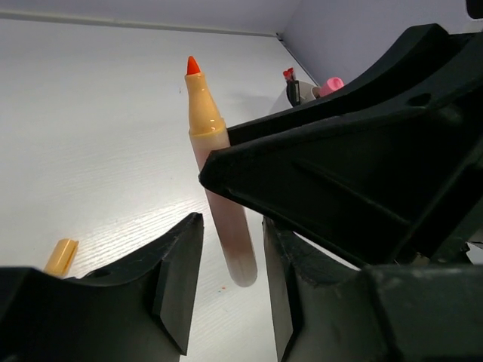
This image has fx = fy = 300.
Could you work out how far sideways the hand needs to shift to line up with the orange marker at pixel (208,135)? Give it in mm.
8 left

